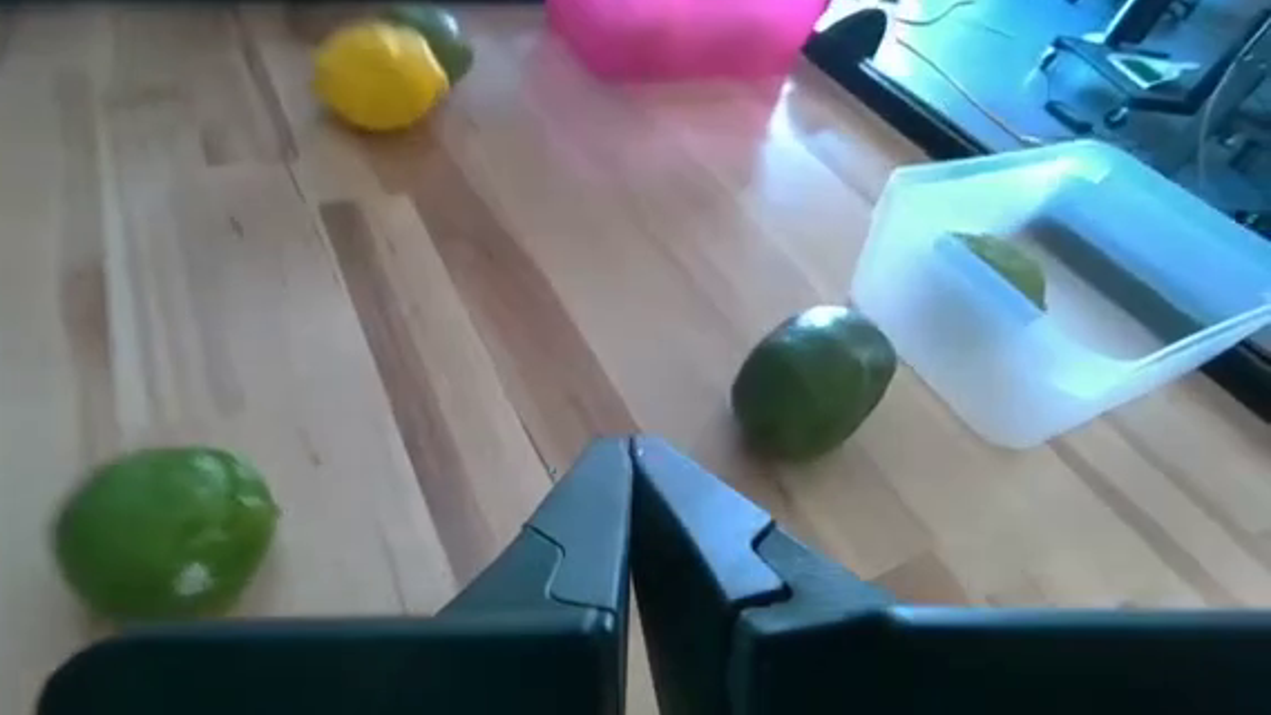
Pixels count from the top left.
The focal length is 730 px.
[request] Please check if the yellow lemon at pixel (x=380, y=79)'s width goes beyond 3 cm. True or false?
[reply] True.
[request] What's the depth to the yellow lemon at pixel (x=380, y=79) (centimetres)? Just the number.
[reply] 37.1
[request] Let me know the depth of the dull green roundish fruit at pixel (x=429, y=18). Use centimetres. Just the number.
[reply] 41.5
